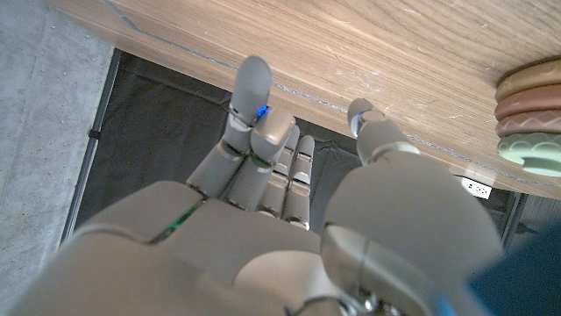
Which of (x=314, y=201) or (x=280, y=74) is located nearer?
(x=280, y=74)

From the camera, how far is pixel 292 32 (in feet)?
0.792

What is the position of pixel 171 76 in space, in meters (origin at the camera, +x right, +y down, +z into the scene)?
(-0.372, -0.270, 0.649)

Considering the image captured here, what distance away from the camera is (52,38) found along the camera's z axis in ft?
1.525

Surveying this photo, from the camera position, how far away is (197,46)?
38.2cm

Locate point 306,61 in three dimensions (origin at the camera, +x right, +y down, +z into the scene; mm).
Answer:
(35, -145, 298)

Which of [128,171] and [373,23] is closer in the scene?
[373,23]

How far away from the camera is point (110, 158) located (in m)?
0.658

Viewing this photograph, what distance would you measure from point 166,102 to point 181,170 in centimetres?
21.7

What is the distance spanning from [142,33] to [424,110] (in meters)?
0.567

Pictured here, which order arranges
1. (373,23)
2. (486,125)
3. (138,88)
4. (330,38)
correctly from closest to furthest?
(373,23) < (330,38) < (486,125) < (138,88)

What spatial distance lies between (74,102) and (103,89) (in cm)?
10.1

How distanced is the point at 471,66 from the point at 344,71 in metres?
0.141

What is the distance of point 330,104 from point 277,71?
0.146 meters

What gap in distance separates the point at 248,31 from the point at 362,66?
0.162 m

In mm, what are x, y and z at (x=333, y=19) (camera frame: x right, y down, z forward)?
(51, -136, 199)

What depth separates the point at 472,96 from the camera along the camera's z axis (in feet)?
0.806

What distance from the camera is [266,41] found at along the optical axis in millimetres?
282

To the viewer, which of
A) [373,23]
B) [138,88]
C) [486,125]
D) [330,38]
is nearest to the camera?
[373,23]

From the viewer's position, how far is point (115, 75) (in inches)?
25.26

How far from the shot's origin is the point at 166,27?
34.7 cm

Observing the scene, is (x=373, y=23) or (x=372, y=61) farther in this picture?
(x=372, y=61)

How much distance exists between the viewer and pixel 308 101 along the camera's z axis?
48.3cm
